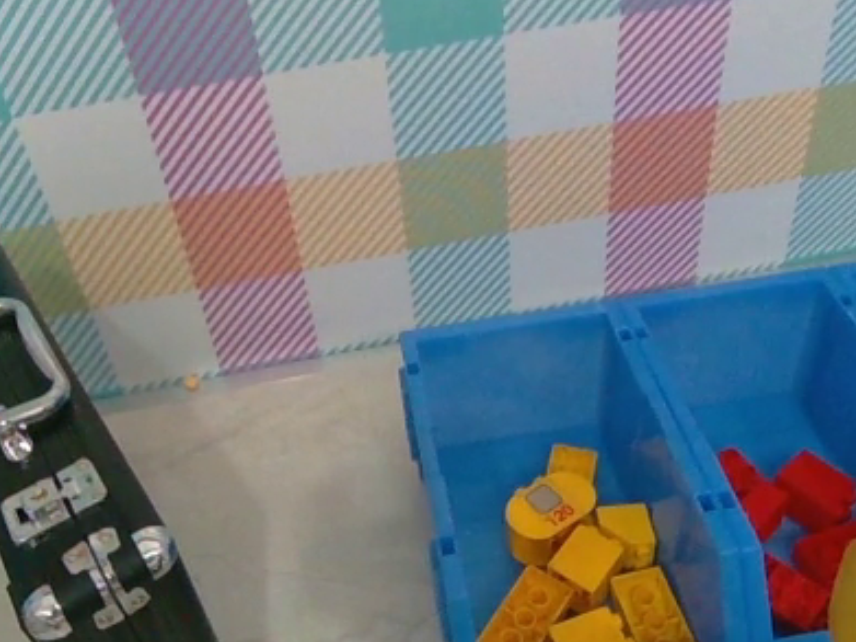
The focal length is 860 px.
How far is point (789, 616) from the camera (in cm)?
50.1
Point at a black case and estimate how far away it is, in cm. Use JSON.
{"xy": [106, 603], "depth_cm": 34.7}
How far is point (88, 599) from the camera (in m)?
0.343
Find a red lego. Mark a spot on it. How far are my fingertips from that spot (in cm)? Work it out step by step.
Where the fingertips would meet: pixel (399, 591), depth: about 9.3 cm
Red lego: pixel (822, 491), depth: about 54.8 cm
Ahead = object depth - fingertip depth = 54.8 - 9.3 = 45.5 cm
Right of the fingertips: about 27.5 cm
Down from the fingertips: about 11.0 cm
Total distance = sqrt(ahead^2 + right^2 + down^2) = sqrt(45.5^2 + 27.5^2 + 11.0^2) = 54.3 cm
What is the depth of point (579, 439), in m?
0.638
